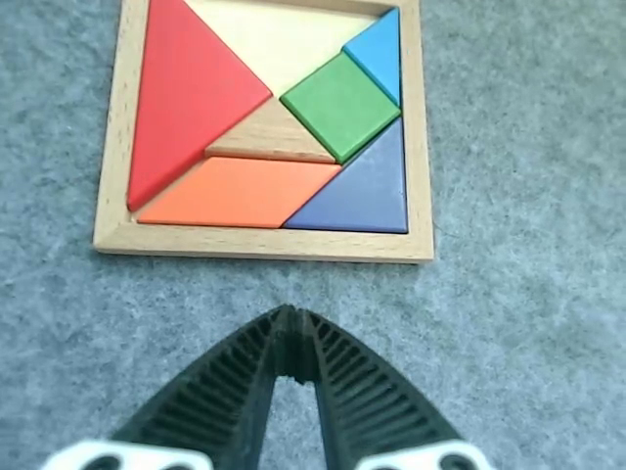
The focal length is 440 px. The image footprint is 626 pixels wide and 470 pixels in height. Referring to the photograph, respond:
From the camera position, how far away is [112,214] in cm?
15.4

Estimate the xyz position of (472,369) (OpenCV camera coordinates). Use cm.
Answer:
(5.7, 5.2, 17.3)

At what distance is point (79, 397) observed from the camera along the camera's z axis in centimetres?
14.6

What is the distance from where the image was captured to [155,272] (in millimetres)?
160

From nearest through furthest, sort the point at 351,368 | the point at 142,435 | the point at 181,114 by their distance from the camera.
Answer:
the point at 142,435
the point at 351,368
the point at 181,114

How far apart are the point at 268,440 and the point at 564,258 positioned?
0.471 feet

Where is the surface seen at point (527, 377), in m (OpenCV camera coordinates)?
(0.080, 0.057, 0.177)

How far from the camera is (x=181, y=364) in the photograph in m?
0.154

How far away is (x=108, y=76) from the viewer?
17.2cm

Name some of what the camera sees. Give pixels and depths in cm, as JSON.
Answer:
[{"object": "small blue triangle", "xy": [380, 54], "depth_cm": 18.7}, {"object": "green square", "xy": [341, 105], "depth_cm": 17.8}, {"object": "orange parallelogram", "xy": [239, 191], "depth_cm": 16.3}, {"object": "cream triangle", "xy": [274, 39], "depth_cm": 18.6}, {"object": "indigo triangle", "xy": [362, 185], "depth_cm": 17.3}, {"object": "square wooden tray", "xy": [263, 243], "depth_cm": 16.1}]

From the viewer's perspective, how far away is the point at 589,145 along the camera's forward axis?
0.686 ft

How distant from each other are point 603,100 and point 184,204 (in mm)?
204

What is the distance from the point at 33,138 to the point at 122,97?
35mm

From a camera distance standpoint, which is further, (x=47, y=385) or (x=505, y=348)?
(x=505, y=348)

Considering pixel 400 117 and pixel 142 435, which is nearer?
pixel 142 435

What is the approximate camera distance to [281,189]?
0.546 feet

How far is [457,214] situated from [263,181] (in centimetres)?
8.3

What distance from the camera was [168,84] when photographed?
0.552 feet
